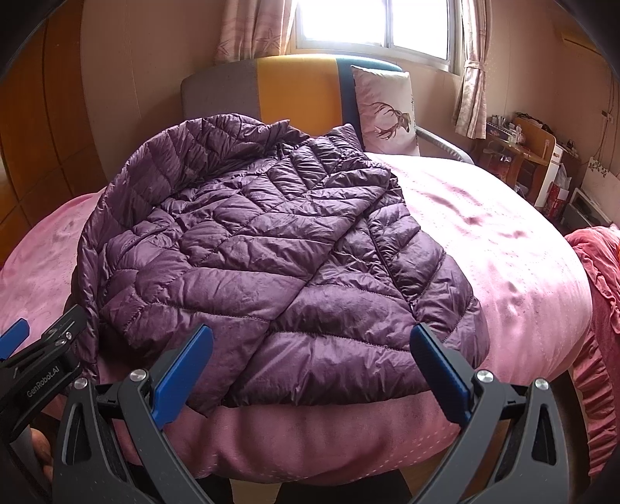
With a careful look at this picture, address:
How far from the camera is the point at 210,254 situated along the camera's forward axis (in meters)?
0.21

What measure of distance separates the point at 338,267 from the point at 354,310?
7.5 cm

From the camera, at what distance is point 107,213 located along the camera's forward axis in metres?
0.23

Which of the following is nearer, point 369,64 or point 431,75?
point 369,64

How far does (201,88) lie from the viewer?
0.87m

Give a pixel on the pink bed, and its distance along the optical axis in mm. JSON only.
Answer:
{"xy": [503, 240], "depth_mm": 309}

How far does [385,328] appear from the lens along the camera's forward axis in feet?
0.62

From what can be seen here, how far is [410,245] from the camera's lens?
0.29 m

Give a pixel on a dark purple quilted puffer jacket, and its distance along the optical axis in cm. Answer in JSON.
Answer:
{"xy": [271, 252], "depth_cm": 23.2}

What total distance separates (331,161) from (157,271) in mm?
341

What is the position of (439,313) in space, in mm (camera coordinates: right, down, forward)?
(123, 50, 199)

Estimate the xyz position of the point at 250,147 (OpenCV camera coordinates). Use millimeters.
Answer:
(-134, -261, 497)

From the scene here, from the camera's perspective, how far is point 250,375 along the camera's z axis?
0.16m

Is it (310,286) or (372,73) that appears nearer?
(310,286)

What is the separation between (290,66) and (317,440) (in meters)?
1.31

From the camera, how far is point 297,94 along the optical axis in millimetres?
951

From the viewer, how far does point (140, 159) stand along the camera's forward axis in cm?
26.0

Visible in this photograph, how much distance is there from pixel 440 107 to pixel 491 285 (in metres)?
1.74

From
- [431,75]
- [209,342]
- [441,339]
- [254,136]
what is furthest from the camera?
[431,75]
